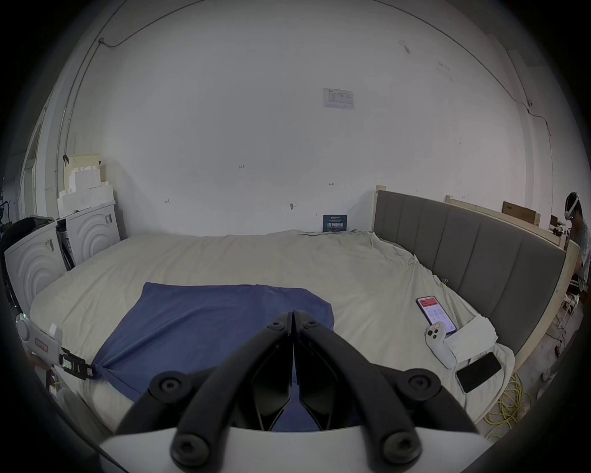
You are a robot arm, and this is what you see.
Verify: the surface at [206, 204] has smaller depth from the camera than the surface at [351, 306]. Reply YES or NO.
NO

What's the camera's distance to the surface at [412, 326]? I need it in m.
0.365m

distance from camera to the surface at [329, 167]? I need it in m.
1.109m

